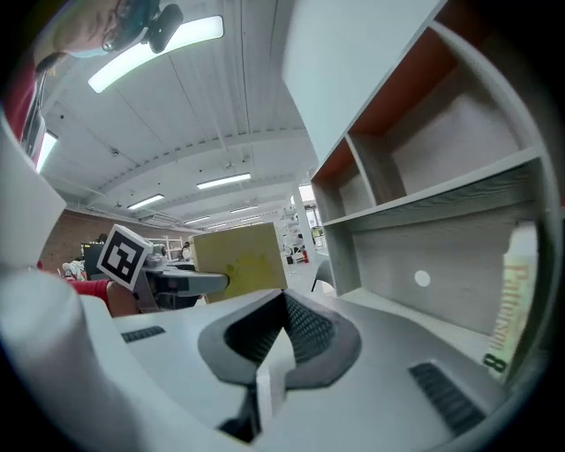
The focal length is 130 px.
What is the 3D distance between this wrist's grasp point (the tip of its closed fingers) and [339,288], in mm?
533

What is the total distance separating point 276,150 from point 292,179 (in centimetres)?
138.4

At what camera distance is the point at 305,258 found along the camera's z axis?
4.273 m

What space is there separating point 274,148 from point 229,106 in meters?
1.237

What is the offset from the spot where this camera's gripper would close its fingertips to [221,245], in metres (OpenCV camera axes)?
(-0.095, -0.020, 0.102)

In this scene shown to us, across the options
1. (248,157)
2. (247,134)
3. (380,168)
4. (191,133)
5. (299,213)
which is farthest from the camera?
(299,213)

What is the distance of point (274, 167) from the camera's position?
3.164 meters

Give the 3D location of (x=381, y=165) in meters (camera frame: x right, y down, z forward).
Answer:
(0.244, -0.150, 0.272)

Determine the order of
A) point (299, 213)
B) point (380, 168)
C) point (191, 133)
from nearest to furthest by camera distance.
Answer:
point (380, 168), point (191, 133), point (299, 213)

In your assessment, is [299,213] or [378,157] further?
[299,213]

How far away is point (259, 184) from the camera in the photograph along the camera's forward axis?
3715mm

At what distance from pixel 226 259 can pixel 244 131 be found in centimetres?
229.2

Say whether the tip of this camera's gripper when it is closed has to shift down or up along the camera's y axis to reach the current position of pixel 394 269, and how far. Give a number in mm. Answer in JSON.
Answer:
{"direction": "down", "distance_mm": 92}

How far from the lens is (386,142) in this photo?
281mm

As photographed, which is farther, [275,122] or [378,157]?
[275,122]

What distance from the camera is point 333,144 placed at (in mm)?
531

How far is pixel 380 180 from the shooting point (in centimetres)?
26.7

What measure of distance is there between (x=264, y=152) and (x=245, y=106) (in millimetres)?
1112

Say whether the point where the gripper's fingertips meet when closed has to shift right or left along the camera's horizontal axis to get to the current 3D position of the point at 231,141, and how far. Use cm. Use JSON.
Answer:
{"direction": "left", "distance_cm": 80.2}

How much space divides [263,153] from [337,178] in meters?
2.426

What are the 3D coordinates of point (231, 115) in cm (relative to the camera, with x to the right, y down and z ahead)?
(-69.8, -150.6, 144.9)

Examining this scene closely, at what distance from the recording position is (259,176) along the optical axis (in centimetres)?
342.4

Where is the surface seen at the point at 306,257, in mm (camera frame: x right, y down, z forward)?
(766, 1020, 4248)

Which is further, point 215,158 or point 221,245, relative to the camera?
point 215,158

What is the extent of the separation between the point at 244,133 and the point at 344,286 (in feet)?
7.787

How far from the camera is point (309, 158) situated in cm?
282.4

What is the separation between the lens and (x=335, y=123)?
1.531ft
